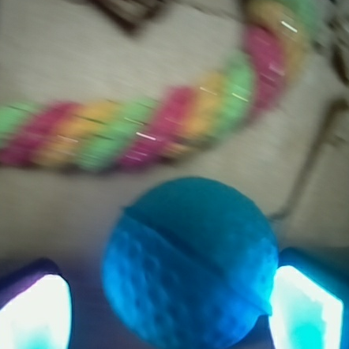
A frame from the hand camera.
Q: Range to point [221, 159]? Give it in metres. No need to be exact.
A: about 0.08 metres
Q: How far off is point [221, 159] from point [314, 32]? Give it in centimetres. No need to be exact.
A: about 5 centimetres
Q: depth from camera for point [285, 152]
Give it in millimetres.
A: about 78 millimetres
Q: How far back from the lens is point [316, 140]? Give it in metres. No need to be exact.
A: about 0.08 metres
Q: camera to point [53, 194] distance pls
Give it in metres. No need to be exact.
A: about 0.07 metres
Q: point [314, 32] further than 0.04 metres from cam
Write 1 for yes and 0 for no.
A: 1
